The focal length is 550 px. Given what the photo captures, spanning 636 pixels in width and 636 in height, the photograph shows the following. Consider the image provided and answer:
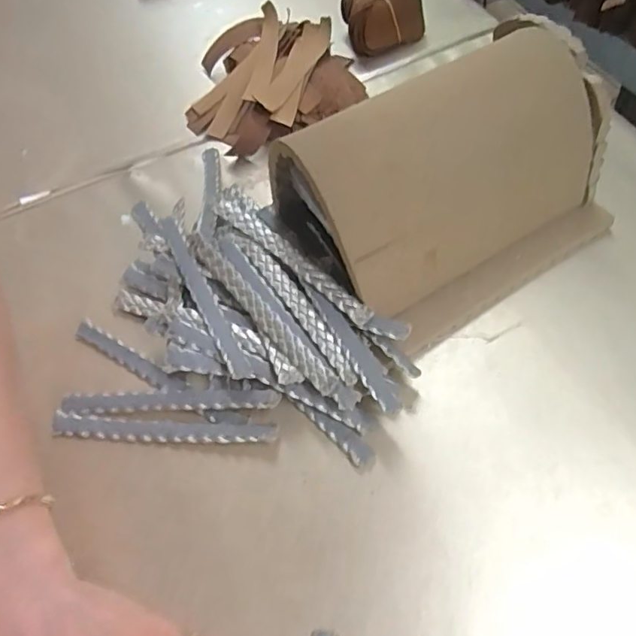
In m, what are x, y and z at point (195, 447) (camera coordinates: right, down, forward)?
(-0.072, 0.077, 0.345)

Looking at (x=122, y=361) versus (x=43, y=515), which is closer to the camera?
(x=43, y=515)

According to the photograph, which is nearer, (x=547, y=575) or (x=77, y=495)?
(x=547, y=575)

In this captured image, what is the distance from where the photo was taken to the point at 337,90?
1.526 ft

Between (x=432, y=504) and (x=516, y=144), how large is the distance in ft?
0.76

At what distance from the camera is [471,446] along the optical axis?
0.32 meters

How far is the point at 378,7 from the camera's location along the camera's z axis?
485 mm

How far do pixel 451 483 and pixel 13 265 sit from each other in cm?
34.2

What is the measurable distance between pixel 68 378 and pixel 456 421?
24.7 cm

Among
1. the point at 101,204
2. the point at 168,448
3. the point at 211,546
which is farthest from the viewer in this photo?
the point at 101,204

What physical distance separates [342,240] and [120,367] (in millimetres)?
176

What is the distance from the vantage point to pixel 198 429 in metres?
0.34

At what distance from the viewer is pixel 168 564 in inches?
12.32

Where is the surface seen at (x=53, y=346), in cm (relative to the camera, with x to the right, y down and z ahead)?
(-17.2, 1.8, 38.8)

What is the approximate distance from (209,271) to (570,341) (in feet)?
0.78

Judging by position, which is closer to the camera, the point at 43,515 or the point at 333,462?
the point at 43,515

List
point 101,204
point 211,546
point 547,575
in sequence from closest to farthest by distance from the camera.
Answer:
point 547,575
point 211,546
point 101,204

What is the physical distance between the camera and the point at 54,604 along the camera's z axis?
0.27 m

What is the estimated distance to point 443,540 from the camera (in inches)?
11.76

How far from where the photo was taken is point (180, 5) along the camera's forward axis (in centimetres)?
59.1

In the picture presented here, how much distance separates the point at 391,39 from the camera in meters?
0.50

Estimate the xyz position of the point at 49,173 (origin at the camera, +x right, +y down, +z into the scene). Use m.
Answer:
(-0.220, -0.120, 0.485)

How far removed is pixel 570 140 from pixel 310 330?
0.21m
